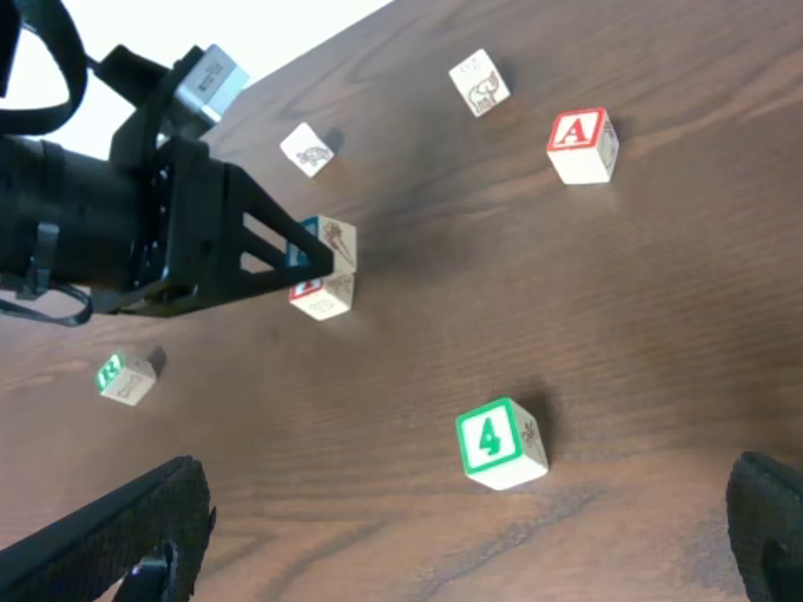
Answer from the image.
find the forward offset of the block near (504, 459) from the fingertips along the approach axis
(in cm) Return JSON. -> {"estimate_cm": 11.5}
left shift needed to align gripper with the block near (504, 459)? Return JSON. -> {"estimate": false}
